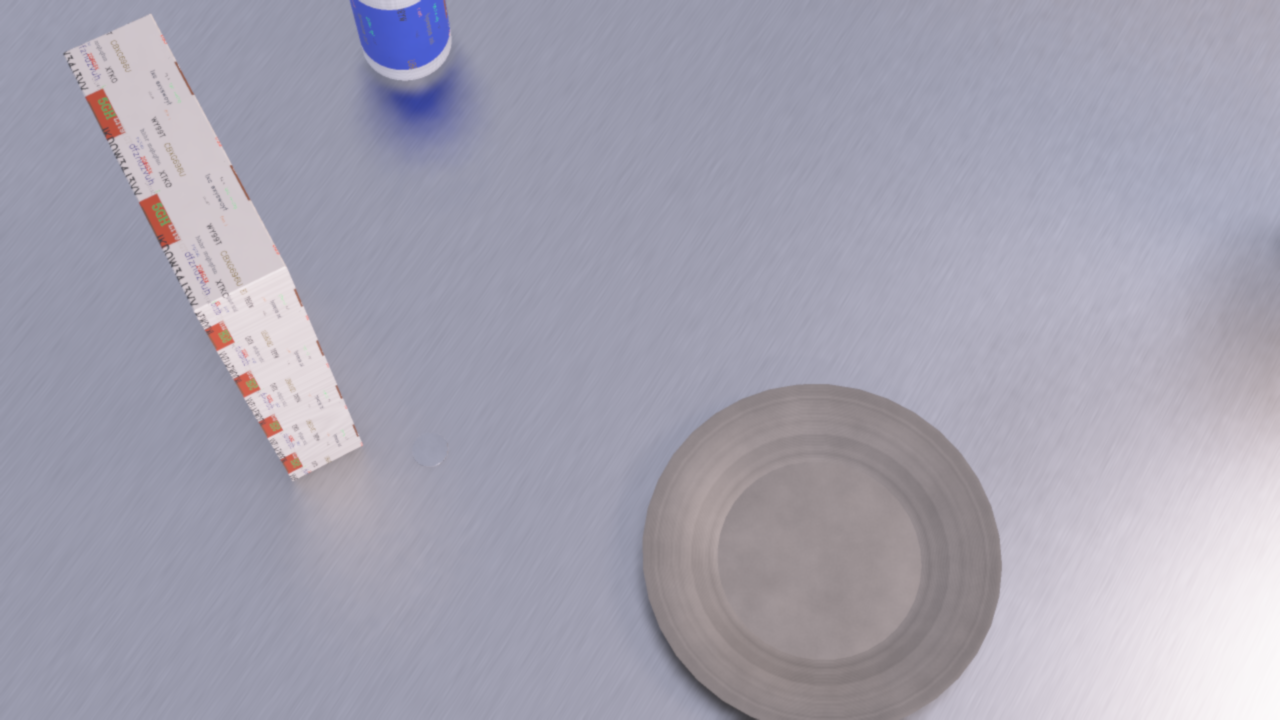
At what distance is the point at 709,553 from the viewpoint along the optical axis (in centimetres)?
116.6

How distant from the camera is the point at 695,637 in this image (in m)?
1.135

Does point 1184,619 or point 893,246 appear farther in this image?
point 893,246

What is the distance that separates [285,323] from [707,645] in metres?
0.360

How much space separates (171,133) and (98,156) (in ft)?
1.184

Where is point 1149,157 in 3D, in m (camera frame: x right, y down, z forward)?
(0.384, -0.152, 1.289)

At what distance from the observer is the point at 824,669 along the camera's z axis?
1.137 m

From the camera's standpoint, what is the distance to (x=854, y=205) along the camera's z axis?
1.271 meters

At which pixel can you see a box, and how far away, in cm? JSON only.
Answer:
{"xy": [215, 242], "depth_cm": 92.4}

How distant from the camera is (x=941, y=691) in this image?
3.669ft

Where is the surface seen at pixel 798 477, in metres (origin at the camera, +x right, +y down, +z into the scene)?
(0.110, 0.082, 1.189)

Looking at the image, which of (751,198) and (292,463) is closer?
(292,463)

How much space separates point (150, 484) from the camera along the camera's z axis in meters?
1.185

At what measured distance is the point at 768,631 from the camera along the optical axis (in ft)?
3.768

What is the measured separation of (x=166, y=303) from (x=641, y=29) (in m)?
0.414

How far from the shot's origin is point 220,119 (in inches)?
50.82

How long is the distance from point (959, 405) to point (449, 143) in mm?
424
